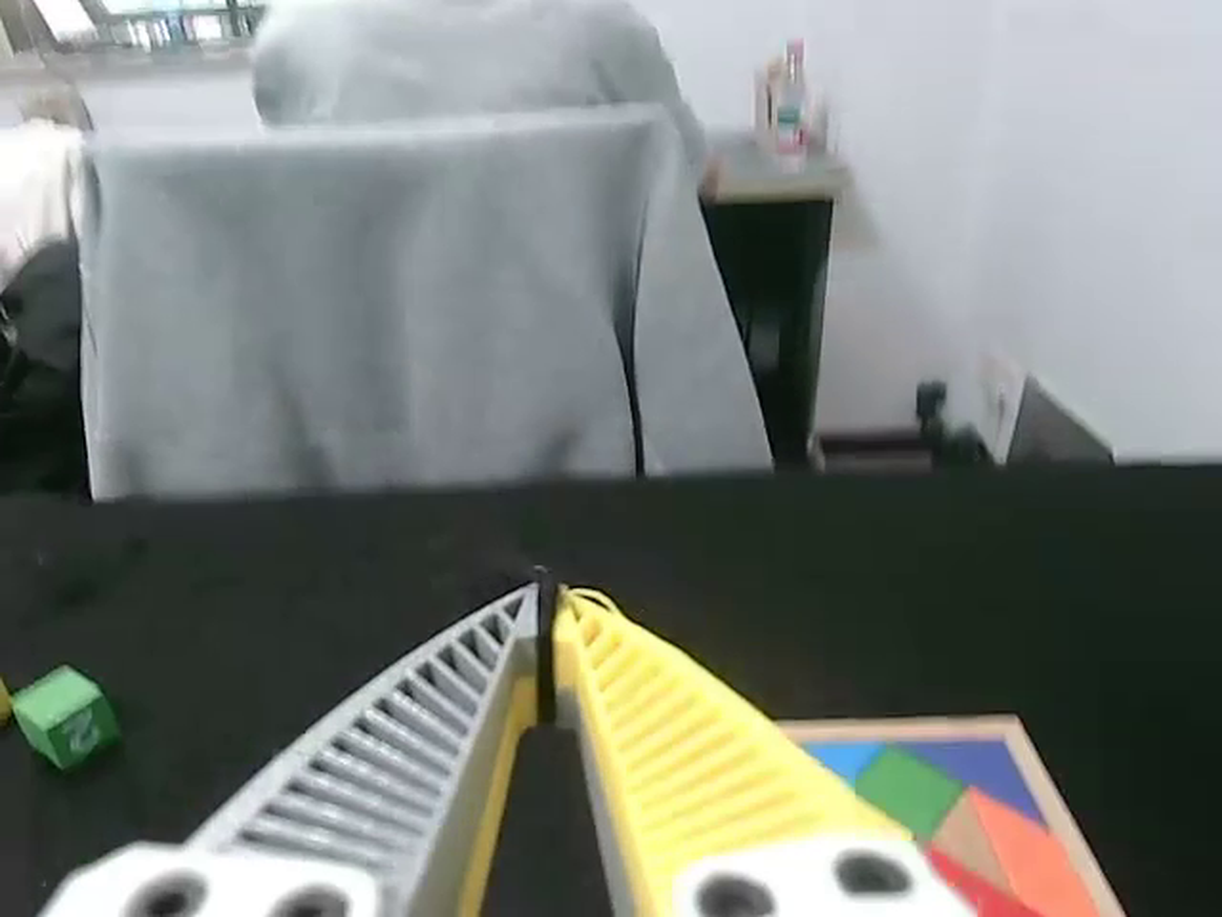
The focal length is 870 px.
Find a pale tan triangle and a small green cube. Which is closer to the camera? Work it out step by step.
Pale tan triangle: pixel (961, 839), depth ≈ 34.7 cm
Small green cube: pixel (65, 717), depth ≈ 42.7 cm
Depths: 34.7 < 42.7
Closer: pale tan triangle
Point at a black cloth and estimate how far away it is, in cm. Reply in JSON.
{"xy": [1051, 597], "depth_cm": 47.4}
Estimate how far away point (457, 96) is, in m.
0.824
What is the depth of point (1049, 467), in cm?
59.1
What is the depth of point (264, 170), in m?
0.673
